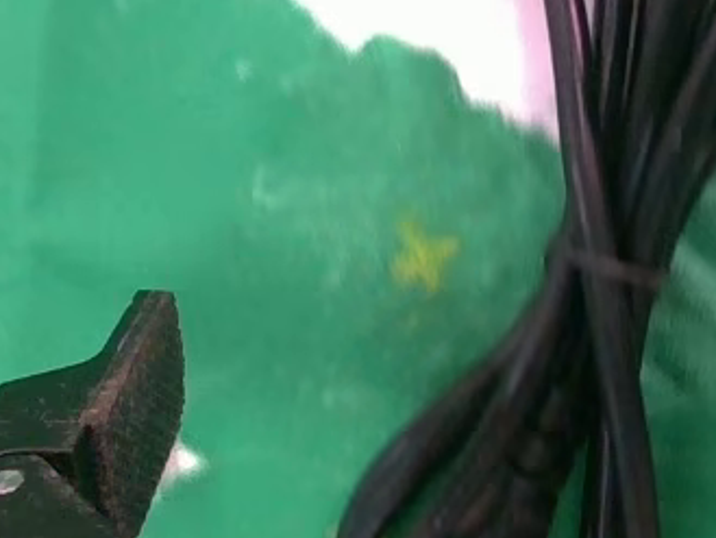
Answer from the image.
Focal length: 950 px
1. What is the depth value of the spot at (x=129, y=83)?
(A) 133mm
(B) 189mm
(B)
2. the depth at the spot at (x=477, y=258)?
(A) 170mm
(B) 360mm
(A)
3. Please tell me the depth of the spot at (x=316, y=491) as seen from the camera.
(A) 189mm
(B) 363mm
(A)
4. Estimate the extra distance from the camera to the spot at (x=292, y=247) compared with the spot at (x=625, y=460).
(A) 15mm
(B) 31mm
(B)
